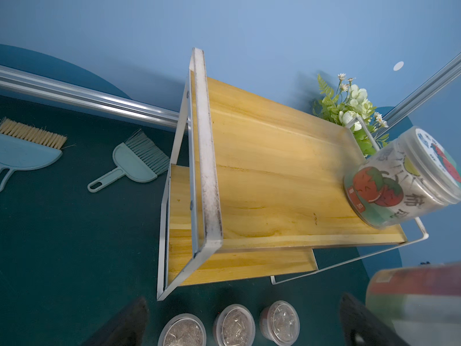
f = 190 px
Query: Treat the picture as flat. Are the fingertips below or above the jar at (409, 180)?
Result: Below
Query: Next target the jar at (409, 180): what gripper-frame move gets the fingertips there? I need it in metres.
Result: Right: 0.166 m, up: 0.006 m, forward: 0.112 m
